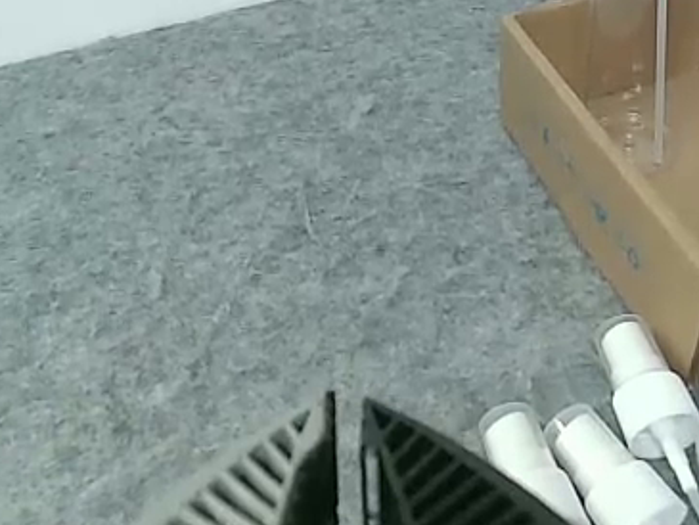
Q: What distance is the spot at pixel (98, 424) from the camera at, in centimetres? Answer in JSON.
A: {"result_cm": 32.1}
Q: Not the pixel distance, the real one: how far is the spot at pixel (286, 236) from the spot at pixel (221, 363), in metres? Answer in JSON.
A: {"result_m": 0.069}
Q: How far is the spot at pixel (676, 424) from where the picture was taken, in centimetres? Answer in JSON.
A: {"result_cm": 26.5}
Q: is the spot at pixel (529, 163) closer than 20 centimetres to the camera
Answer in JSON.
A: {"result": false}
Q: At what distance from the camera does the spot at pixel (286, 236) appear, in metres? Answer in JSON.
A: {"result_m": 0.377}
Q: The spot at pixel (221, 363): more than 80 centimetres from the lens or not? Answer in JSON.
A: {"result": false}
